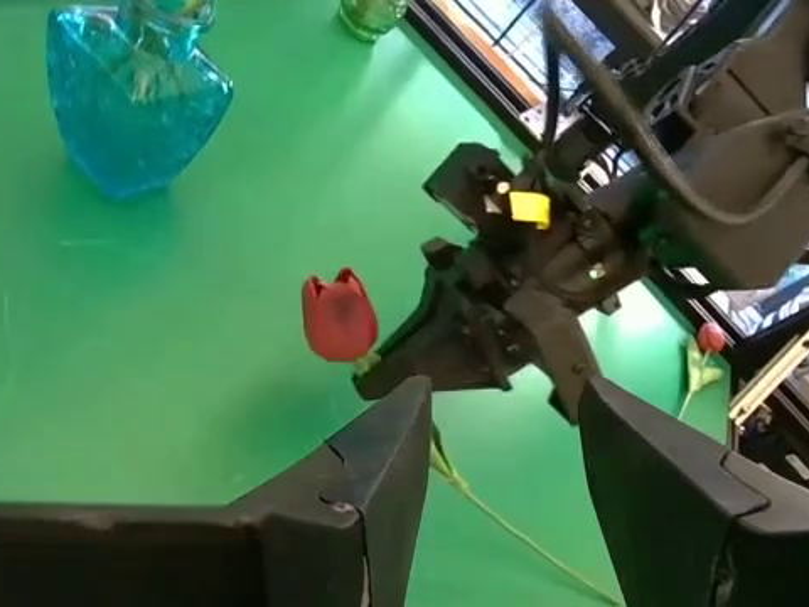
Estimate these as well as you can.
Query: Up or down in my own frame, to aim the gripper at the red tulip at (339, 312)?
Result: down
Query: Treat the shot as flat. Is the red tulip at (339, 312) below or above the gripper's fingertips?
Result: above
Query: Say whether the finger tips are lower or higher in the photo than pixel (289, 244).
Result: lower
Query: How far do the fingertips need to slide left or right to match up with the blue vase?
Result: left: 0.166 meters
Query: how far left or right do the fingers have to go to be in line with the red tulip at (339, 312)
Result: left: 0.061 meters
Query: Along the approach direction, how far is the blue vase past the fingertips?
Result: roughly 0.204 meters
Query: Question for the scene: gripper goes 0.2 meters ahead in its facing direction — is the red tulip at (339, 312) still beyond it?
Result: no
